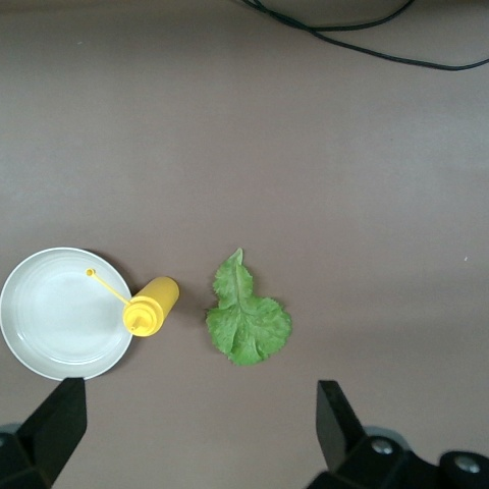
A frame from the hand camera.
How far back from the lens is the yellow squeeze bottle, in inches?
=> Roughly 17.4 inches.
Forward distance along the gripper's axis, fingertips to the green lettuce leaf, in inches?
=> Roughly 15.9 inches.
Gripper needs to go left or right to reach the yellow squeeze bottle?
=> Left.
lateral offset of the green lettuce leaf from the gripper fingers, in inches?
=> 1.7 inches to the right.
